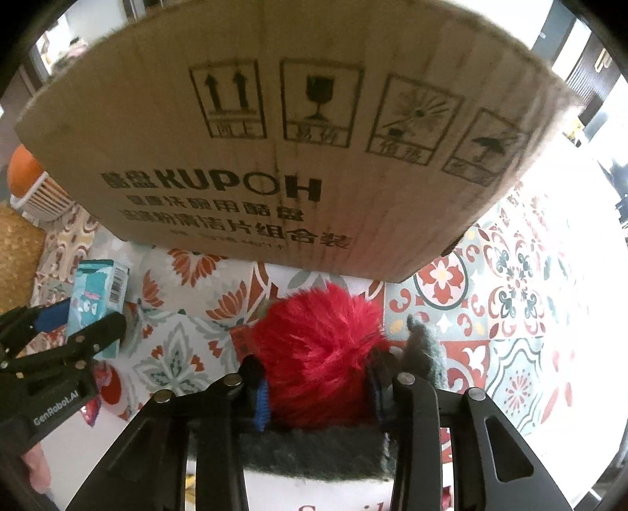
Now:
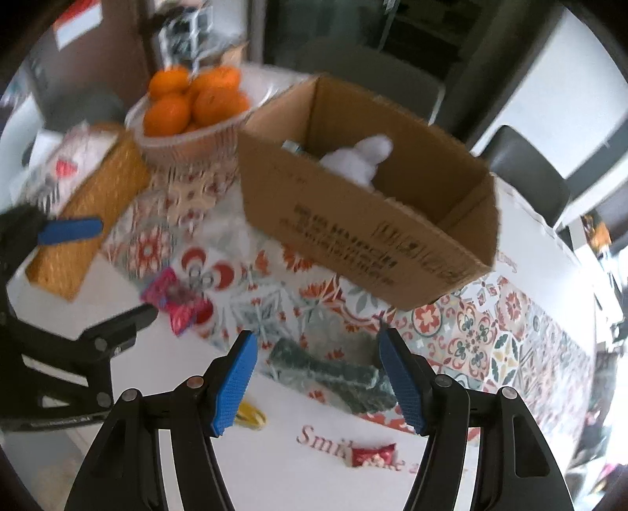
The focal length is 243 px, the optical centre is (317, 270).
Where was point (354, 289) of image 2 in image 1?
[297, 277]
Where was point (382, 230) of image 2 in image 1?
[211, 105]
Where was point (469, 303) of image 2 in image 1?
[492, 228]
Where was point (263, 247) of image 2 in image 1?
[147, 266]
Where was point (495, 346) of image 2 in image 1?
[545, 277]
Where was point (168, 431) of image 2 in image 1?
out of view
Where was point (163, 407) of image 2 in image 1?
on the gripper
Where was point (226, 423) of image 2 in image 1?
on the gripper
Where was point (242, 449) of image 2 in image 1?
out of view
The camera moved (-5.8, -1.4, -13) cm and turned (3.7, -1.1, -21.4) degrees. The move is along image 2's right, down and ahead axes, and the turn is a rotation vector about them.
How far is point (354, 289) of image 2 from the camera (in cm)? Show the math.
Match in image 1: (297, 277)
Lens distortion: small
Without the rotation = (297, 277) rotated by (-3.7, 1.1, 21.4) degrees = (297, 285)
Shift in x = 297 − 354 = -57 px
Pixels from centre = 297 − 317 = -20 px
Depth = (focal length × move right − pixels from centre × move ahead) ÷ shift = (243 × (-5.8) − (-20) × (-13)) ÷ (-57) = (-1409.4 − 260) ÷ (-57) = -1669.4 ÷ (-57) = 29.3 cm
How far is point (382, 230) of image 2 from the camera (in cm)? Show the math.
Match in image 1: (211, 105)
Lens distortion: too large to triangulate
Depth by eye ≈ 17.8 cm
